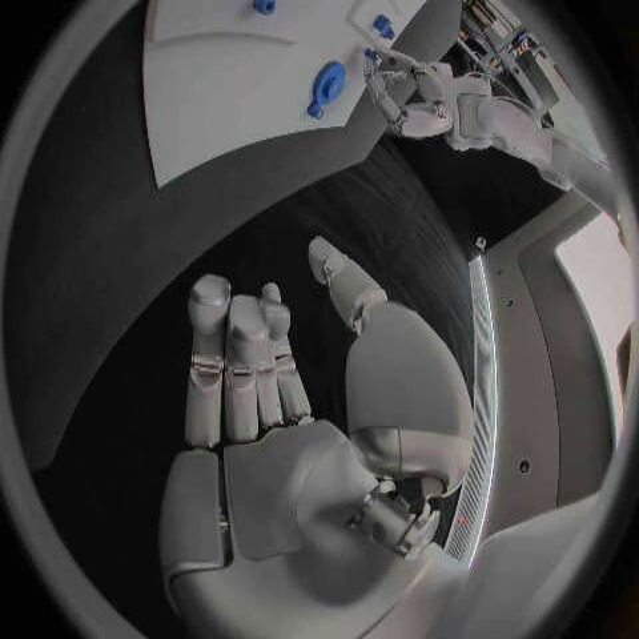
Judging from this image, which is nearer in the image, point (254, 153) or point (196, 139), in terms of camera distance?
point (196, 139)

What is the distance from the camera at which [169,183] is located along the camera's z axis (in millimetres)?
135

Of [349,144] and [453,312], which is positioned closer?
[349,144]

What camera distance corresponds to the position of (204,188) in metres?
0.187

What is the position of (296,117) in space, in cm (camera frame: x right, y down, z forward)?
(-2.7, -24.8, 21.0)

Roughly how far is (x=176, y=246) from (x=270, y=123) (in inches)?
7.71

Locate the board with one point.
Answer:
(226, 93)

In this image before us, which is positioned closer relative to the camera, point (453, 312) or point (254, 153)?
point (254, 153)

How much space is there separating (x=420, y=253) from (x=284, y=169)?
4.650 ft

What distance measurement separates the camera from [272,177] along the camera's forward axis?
0.995 ft

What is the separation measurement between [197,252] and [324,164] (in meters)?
0.389

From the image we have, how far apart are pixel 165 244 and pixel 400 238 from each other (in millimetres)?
1417

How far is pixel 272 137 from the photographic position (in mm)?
213

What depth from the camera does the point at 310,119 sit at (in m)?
0.235

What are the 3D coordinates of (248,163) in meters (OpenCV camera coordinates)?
(-0.098, -0.187, 0.220)

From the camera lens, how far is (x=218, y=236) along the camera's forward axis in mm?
295

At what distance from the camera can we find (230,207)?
0.266 meters

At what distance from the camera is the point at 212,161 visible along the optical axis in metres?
0.165
